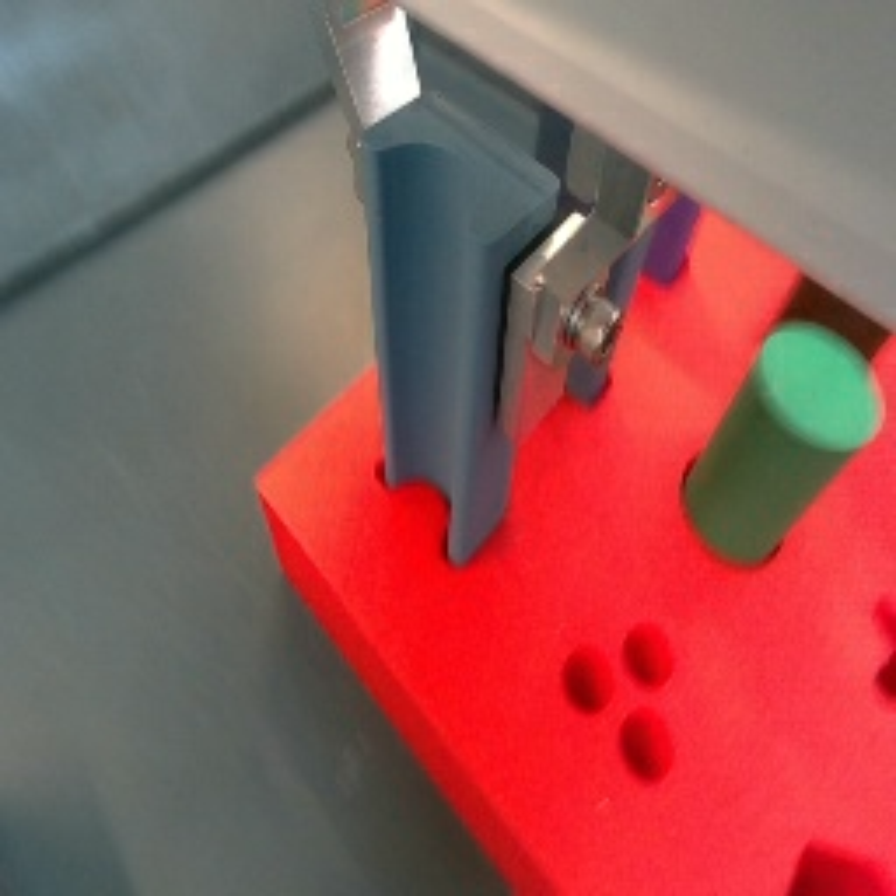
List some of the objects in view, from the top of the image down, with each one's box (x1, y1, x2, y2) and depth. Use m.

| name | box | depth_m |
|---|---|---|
| red foam block | [259, 217, 896, 896] | 0.156 |
| green cylinder | [682, 322, 886, 564] | 0.145 |

